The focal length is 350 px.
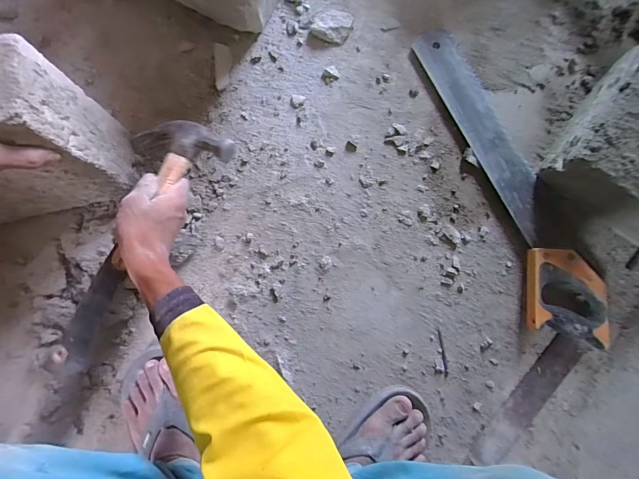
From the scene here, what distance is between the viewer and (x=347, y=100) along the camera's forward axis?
53.4 centimetres

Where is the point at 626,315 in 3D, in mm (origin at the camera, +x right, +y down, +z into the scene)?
(447, 111, 504)

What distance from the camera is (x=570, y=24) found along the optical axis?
543mm

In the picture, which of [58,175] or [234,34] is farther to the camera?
[234,34]

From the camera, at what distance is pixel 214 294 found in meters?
0.53

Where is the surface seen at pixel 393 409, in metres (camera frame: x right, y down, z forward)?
(0.107, 0.247, 0.501)

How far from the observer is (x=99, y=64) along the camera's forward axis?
1.697ft

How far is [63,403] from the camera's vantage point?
51.4 cm

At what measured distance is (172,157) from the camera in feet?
1.43

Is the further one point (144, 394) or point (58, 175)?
point (144, 394)

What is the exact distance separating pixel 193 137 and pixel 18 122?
0.552 ft

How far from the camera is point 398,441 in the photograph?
49.7 centimetres

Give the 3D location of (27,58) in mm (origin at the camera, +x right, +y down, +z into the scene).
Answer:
(-287, -178, 341)

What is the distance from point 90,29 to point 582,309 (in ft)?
2.75

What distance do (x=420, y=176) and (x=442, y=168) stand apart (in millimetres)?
37

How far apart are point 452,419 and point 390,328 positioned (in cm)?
16.8

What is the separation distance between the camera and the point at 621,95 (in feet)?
1.47

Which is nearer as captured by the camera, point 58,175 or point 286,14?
point 58,175

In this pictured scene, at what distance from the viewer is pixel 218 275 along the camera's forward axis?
52.9cm

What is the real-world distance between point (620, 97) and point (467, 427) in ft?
1.66

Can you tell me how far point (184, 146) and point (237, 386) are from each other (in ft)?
0.98
